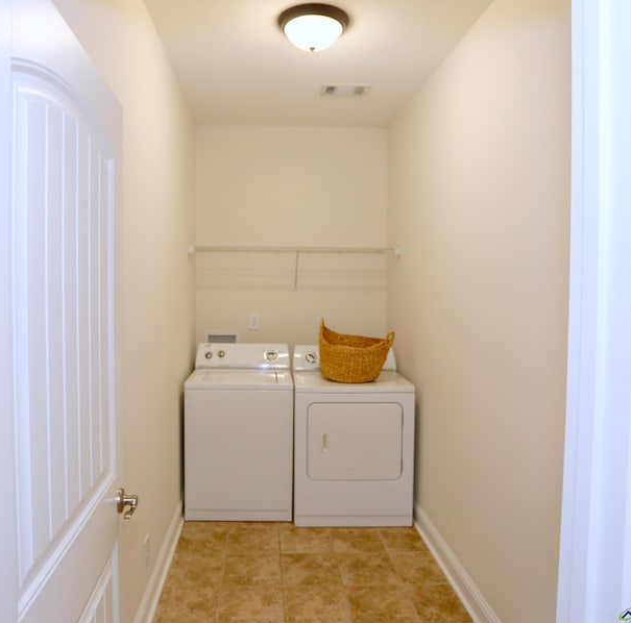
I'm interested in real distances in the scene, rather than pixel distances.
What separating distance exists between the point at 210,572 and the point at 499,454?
139 cm

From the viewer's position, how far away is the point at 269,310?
12.1 feet

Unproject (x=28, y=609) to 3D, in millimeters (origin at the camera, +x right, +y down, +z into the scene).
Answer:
(-377, 392, 732)

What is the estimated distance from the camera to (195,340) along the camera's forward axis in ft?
11.8

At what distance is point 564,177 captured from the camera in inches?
59.7

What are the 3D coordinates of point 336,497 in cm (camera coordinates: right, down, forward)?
(11, 99, 295)

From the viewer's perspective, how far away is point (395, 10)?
6.74ft

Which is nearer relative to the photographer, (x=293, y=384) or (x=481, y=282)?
(x=481, y=282)

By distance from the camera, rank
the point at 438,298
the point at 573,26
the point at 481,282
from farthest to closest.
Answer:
the point at 438,298, the point at 481,282, the point at 573,26

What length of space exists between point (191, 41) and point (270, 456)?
2.04 meters

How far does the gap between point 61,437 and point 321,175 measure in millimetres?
3040

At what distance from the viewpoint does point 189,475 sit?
9.69 feet

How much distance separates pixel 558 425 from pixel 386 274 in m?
2.24

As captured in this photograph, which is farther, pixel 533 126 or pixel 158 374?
pixel 158 374

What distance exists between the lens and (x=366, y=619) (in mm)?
2164

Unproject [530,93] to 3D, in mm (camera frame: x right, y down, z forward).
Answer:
(665, -676, 1712)

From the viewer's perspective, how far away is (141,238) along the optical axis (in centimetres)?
193

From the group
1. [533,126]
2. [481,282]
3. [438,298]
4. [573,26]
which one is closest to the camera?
[573,26]

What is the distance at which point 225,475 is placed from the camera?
9.73ft

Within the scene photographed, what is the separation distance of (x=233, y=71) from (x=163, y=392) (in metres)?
1.56

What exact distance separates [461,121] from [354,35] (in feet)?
1.86

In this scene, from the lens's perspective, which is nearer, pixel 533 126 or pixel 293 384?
pixel 533 126

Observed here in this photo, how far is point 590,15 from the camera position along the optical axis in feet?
2.11
